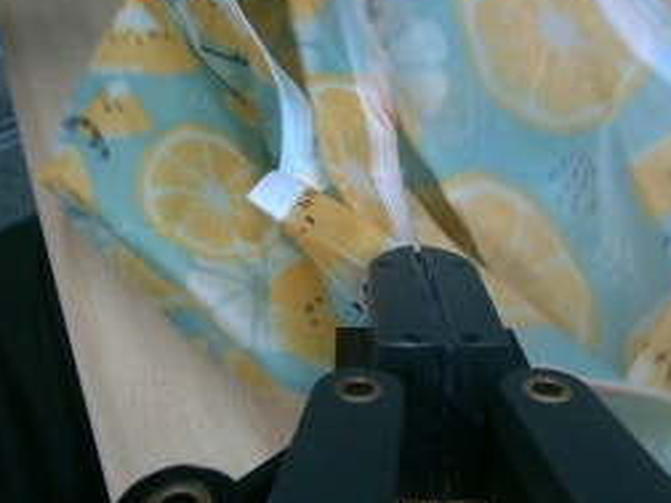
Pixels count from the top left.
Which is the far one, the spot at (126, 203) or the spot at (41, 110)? The spot at (41, 110).
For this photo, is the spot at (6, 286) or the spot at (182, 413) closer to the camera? The spot at (182, 413).
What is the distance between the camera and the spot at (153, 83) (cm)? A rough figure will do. 18 cm.
